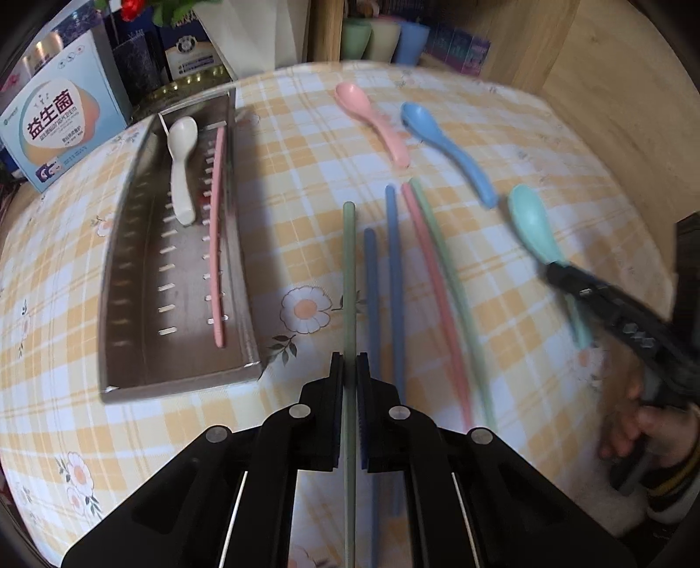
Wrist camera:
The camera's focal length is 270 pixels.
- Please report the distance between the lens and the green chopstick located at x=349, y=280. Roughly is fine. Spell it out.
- One hundred sixty-three millimetres
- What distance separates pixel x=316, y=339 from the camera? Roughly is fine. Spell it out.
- One hundred fifty-one millimetres
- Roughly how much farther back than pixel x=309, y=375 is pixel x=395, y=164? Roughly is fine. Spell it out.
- Seventy millimetres
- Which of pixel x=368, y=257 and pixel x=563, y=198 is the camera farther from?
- Pixel x=563, y=198
